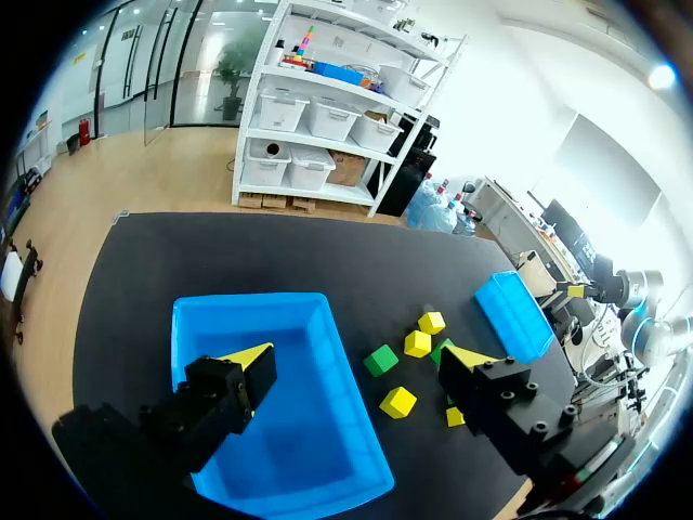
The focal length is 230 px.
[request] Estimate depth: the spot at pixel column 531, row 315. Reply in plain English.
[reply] I'd estimate 48.0 cm.
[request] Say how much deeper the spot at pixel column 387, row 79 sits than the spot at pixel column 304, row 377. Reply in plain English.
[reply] Looks like 91.1 cm.
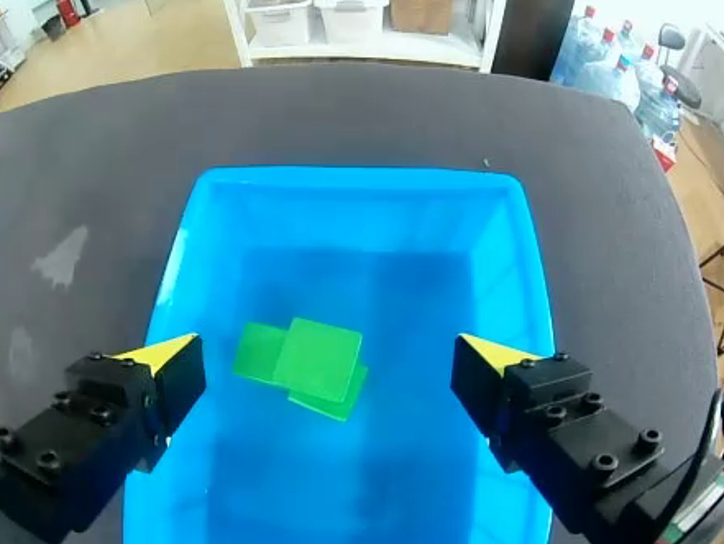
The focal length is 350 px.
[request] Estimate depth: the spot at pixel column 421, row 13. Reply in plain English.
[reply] I'd estimate 115.2 cm.
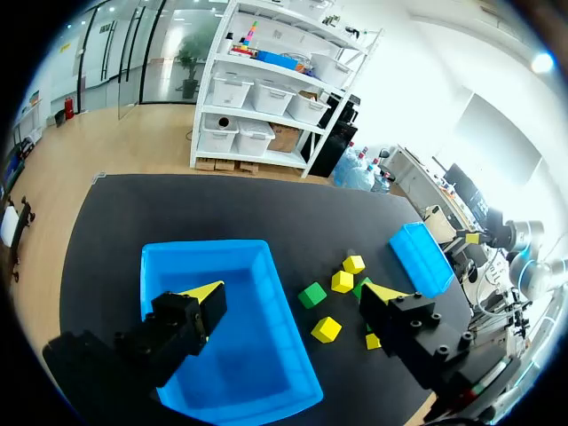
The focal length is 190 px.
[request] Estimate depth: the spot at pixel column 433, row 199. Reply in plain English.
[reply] I'd estimate 247.2 cm.
